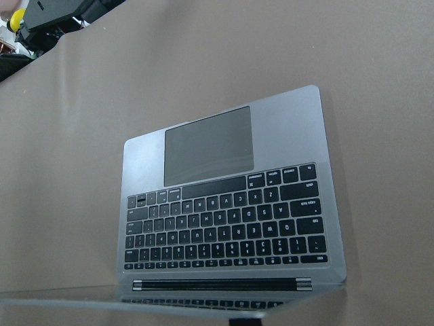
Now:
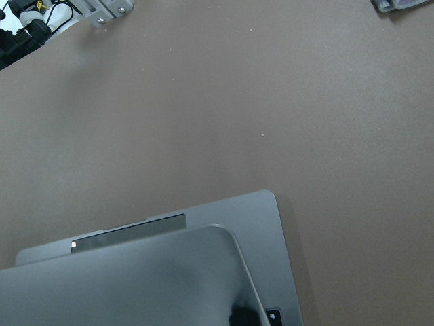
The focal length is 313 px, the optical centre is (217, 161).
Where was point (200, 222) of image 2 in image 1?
[260, 110]
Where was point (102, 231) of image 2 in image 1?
[188, 122]
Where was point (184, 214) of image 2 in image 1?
[248, 106]
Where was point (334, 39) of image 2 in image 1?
out of view
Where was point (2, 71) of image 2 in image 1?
[106, 14]
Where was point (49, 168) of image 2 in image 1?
[146, 83]
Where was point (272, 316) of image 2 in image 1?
[309, 167]
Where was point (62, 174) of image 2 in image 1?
[156, 87]
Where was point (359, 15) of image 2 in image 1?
out of view
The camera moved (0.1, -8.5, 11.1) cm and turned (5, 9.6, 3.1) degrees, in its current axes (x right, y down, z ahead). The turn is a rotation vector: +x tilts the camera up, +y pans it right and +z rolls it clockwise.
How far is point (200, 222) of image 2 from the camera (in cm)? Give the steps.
Match in image 1: (260, 110)
Lens distortion: small
Corrected for the turn = (260, 110) rotated by (-5, -9.6, -3.1) degrees = (205, 137)
Parallax in y = 137 - 222 = -85 px
Pixels from centre = 137 - 161 = -24 px
Depth = (focal length × move down - pixels from centre × move ahead) / parallax = (313 × (-8.5) - (-24) × 11.1) / (-85) = (-2660.5 - (-266.4)) / (-85) = -2394.1 / (-85) = 28.2 cm
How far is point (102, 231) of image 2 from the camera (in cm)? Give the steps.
Match in image 1: (188, 122)
Lens distortion: small
Corrected for the turn = (188, 122) rotated by (-5, -9.6, -3.1) degrees = (133, 152)
Parallax in y = 152 - 231 = -79 px
Pixels from centre = 152 - 161 = -9 px
Depth = (focal length × move down - pixels from centre × move ahead) / parallax = (313 × (-8.5) - (-9) × 11.1) / (-79) = (-2660.5 - (-99.9)) / (-79) = -2560.6 / (-79) = 32.4 cm
